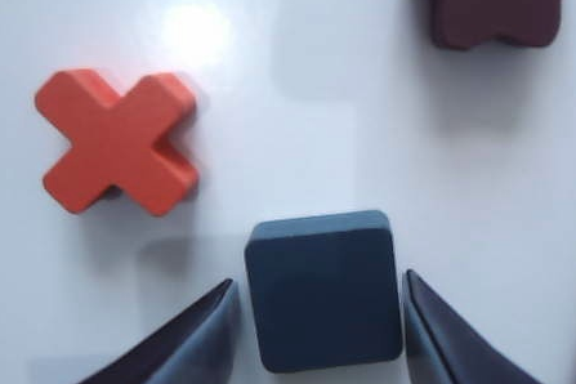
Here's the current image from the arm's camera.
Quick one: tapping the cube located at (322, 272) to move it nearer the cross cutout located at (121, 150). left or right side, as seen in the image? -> right
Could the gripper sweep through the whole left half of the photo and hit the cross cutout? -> yes
